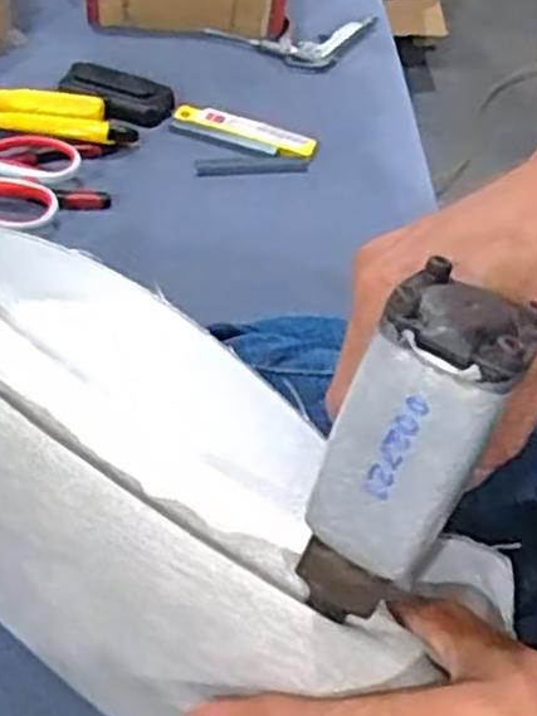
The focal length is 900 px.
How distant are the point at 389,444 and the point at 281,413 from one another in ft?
0.400

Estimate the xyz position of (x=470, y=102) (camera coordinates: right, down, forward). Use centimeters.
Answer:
(50.1, -63.7, 222.3)

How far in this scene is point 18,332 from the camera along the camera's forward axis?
38.7 cm

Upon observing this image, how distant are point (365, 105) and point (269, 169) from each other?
13.2 cm

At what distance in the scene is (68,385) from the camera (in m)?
0.378

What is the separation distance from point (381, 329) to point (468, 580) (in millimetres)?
147

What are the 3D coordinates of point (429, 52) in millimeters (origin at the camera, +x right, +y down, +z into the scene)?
(410, -782, 2263)

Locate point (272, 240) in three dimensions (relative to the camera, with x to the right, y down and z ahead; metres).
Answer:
(0.003, -0.099, 0.747)

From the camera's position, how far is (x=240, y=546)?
34.4 centimetres

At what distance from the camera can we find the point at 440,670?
12.93 inches

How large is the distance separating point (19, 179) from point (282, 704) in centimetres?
51.5

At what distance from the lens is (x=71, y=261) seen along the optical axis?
1.271ft

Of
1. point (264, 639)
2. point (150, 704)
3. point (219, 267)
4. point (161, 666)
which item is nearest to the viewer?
point (264, 639)

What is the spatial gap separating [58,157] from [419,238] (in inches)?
20.46

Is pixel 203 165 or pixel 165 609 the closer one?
pixel 165 609

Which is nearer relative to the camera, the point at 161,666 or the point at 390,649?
the point at 390,649

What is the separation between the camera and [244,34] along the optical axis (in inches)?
36.71

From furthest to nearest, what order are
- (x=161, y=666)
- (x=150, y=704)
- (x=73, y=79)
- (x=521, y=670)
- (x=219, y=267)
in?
(x=73, y=79)
(x=219, y=267)
(x=150, y=704)
(x=161, y=666)
(x=521, y=670)

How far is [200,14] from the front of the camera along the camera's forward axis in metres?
0.918

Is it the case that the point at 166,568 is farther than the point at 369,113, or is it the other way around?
the point at 369,113

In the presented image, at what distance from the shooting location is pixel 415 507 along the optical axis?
10.96 inches

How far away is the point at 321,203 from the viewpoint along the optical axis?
778 millimetres

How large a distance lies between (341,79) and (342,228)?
213 mm
